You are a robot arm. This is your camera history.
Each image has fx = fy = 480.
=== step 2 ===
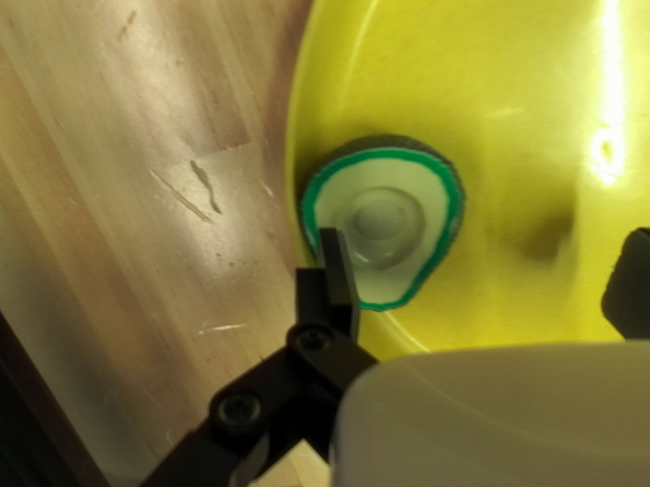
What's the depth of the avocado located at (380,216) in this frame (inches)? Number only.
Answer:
6.1
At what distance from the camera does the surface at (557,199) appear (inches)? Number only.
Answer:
6.8
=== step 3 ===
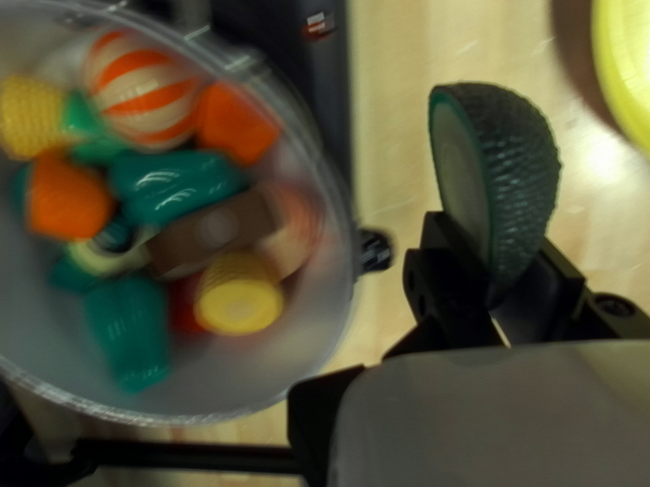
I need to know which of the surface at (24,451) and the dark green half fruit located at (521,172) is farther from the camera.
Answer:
surface at (24,451)
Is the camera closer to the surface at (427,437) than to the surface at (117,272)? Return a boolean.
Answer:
True
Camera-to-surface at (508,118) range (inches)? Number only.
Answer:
4.5
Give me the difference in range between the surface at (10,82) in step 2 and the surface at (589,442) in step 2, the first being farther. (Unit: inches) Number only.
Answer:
3.6
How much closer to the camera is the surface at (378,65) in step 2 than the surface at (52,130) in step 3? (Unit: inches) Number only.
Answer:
1.7
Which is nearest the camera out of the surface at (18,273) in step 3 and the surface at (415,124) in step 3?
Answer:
surface at (18,273) in step 3
